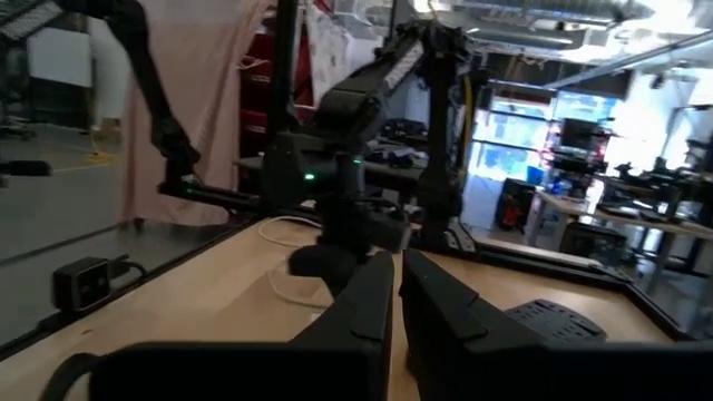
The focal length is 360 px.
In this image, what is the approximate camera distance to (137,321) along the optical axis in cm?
38.3

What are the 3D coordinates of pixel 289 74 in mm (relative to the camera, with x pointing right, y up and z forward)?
(-142, 254, 715)

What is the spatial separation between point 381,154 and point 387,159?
27mm

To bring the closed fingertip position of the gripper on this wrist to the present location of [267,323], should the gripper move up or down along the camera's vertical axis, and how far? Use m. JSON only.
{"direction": "down", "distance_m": 0.122}

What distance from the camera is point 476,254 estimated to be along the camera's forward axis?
695 mm

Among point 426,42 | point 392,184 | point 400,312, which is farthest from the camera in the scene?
point 392,184

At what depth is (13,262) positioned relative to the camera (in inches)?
75.00

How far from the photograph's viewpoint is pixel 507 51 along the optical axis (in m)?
5.08

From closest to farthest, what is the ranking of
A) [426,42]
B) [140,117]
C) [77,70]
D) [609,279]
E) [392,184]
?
1. [426,42]
2. [609,279]
3. [392,184]
4. [140,117]
5. [77,70]

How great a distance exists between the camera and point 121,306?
15.92 inches

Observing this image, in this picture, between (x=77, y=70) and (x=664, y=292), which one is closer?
(x=664, y=292)

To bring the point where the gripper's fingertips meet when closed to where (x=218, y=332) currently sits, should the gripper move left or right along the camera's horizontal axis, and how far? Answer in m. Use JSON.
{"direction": "left", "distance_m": 0.163}

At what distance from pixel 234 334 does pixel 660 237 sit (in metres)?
3.89

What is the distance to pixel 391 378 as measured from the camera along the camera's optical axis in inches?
14.20

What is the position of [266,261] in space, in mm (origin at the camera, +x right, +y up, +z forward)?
(-149, -94, 573)

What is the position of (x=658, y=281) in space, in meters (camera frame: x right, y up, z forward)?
(2.850, -0.759, 3.405)

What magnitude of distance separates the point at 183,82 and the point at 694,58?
573.7 centimetres

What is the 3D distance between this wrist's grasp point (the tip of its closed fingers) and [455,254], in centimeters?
62.6

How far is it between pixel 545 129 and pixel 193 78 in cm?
458.7

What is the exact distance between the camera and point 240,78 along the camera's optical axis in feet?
7.43

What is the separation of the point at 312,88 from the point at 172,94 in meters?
0.89

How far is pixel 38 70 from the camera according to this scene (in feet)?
14.10

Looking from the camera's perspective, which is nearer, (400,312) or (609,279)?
(400,312)

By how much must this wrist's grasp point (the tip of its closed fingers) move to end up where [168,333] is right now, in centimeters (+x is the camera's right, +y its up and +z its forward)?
(-21.1, -11.9, 26.4)

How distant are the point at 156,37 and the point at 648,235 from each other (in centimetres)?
427.5

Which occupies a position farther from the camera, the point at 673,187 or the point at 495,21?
the point at 495,21

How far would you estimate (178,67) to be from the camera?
2254mm
